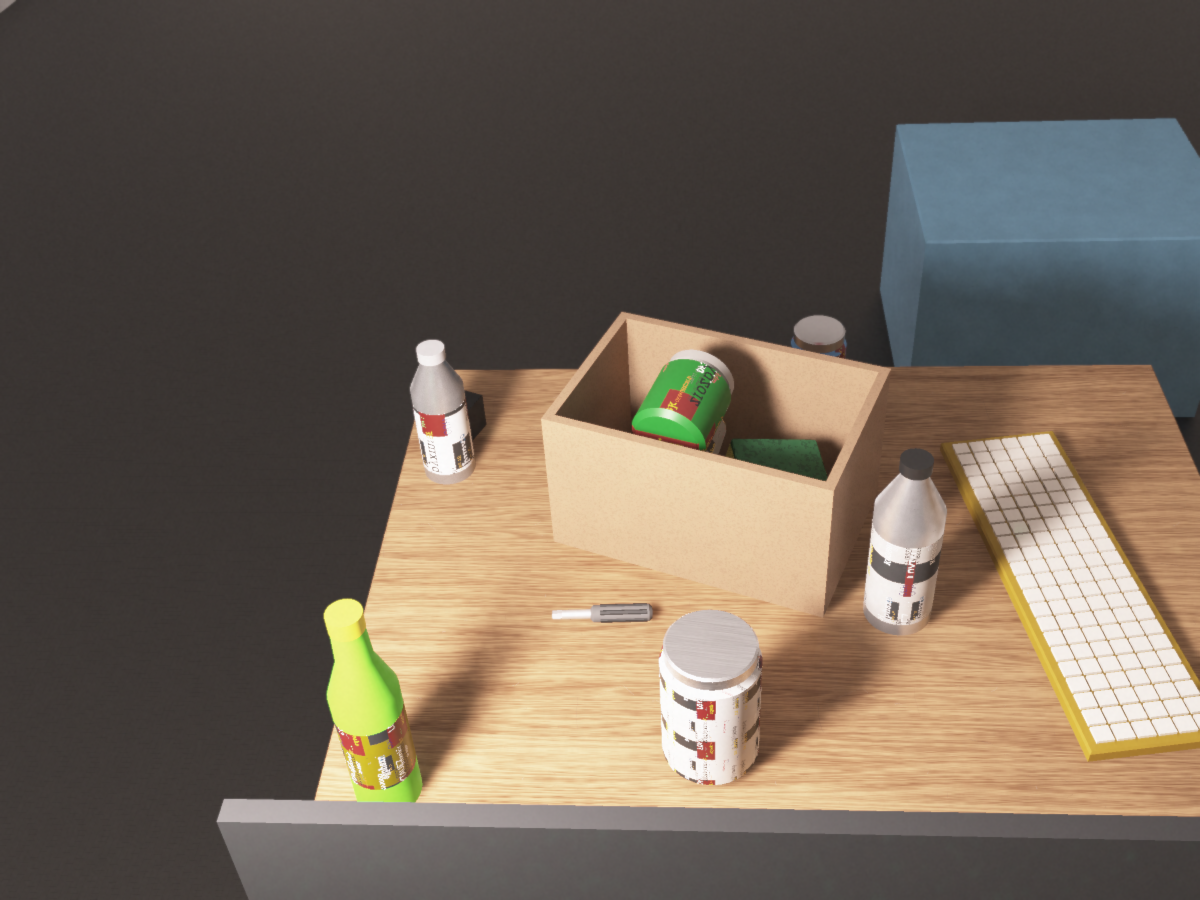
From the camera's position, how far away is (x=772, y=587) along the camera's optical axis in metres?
1.319

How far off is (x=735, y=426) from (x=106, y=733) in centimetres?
129.6

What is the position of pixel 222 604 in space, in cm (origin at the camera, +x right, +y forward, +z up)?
(-68.5, 238.6, -28.0)

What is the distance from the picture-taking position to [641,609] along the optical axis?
131.2 cm

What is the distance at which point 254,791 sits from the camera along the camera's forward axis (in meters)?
2.070

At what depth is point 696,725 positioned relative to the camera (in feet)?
3.651

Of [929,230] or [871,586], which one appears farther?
[929,230]

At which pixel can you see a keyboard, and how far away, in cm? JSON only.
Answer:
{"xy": [1078, 598], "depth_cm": 129.3}

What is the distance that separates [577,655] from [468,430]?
316 millimetres

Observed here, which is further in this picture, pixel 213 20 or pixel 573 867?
pixel 213 20

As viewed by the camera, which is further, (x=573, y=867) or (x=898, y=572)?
(x=898, y=572)

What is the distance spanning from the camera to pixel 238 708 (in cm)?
219.9

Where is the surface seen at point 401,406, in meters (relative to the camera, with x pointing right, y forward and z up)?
(-0.424, 2.808, 0.093)

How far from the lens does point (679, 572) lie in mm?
1364

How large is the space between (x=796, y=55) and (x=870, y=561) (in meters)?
3.111

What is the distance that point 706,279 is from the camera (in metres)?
3.123

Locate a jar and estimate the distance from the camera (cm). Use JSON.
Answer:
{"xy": [710, 696], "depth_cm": 108.7}

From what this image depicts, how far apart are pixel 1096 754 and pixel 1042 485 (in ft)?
1.161

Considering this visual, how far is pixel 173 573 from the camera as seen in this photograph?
96.65 inches
